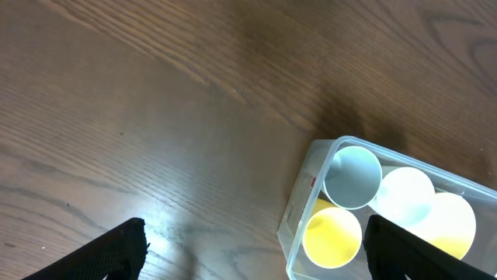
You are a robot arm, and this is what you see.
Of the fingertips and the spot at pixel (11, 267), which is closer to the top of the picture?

The fingertips are nearer the top of the picture than the spot at pixel (11, 267).

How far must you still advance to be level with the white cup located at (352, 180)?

22.2 cm or so.

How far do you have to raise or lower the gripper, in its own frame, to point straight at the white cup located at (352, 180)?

Move the gripper 13.3 cm down.

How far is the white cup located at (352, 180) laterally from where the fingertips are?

Just about 14.3 cm to the right.

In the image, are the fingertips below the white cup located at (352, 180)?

Yes.

